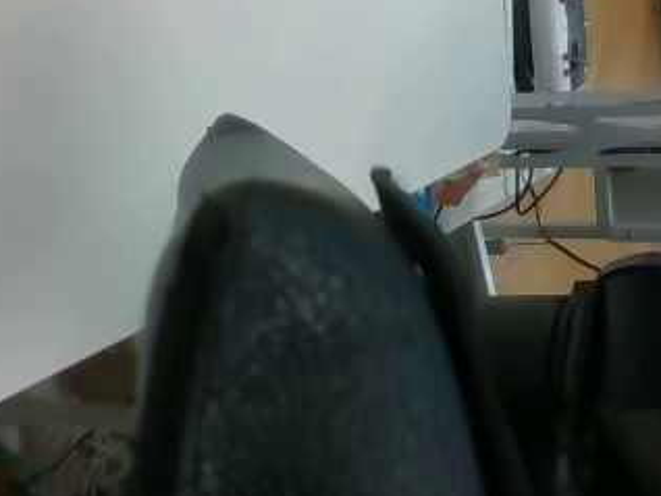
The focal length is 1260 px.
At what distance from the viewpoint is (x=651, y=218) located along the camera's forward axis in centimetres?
127.3

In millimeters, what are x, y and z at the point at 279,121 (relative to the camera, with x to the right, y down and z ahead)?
(-24, -60, 601)

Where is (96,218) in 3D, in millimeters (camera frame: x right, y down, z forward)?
(-90, -11, 493)

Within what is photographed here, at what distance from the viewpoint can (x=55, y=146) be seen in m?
0.471

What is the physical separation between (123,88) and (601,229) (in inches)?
38.07

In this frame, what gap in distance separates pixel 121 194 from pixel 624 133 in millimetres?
672

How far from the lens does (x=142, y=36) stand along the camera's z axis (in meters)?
0.512

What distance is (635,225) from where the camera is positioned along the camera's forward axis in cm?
131.8

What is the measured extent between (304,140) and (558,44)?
0.761m

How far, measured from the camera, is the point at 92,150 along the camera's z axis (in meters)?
0.489

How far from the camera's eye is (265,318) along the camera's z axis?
87 mm

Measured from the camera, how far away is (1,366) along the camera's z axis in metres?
0.453

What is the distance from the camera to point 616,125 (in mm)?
1082

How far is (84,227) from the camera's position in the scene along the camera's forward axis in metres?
0.486

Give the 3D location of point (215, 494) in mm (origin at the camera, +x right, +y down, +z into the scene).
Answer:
(-8, 16, 84)

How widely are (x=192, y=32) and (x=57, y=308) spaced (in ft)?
0.453

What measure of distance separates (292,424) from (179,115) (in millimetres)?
458
